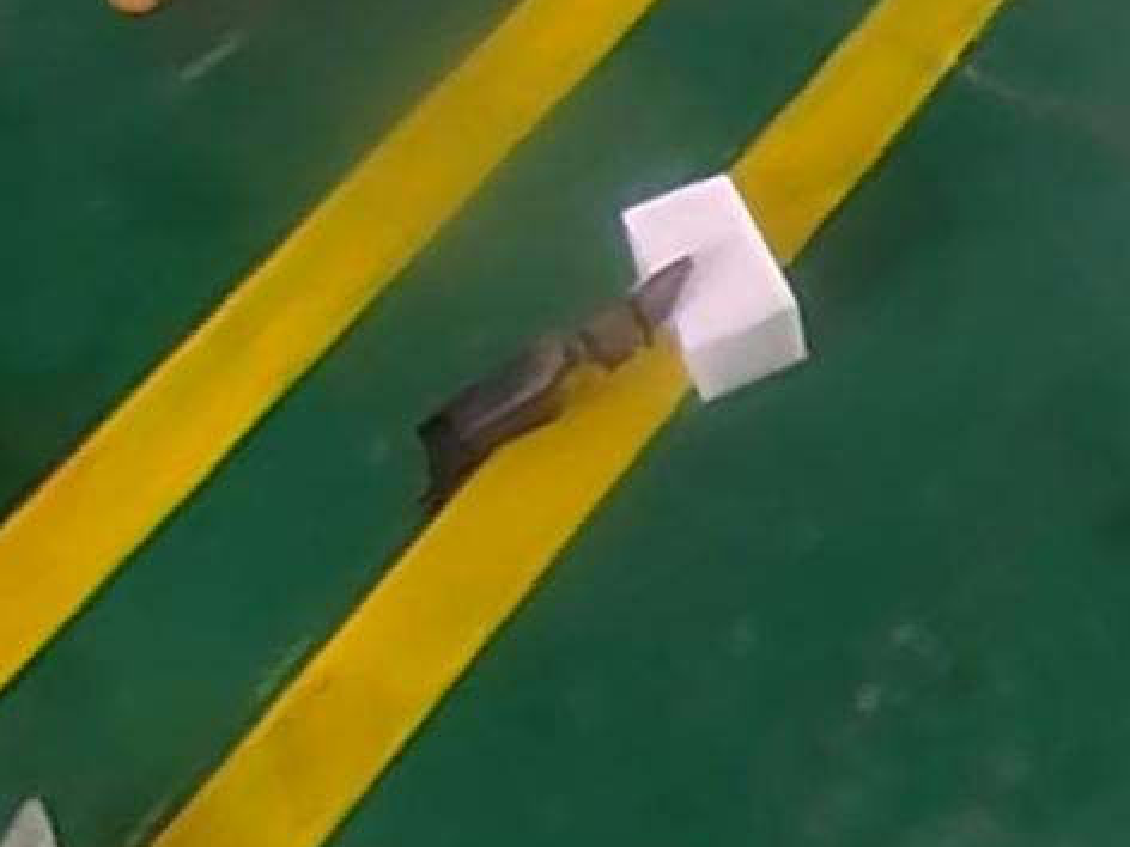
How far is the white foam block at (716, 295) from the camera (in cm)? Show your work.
Edges: (669, 191), (766, 379)
Real size ≈ 19.6 cm
Size in pixels = sqrt((766 - 669)^2 + (379 - 191)^2) = 212 px
Focal length ≈ 1870 px
Depth = focal length * real size / size in pixels = 1870 * 19.6 / 212 = 172.9 cm
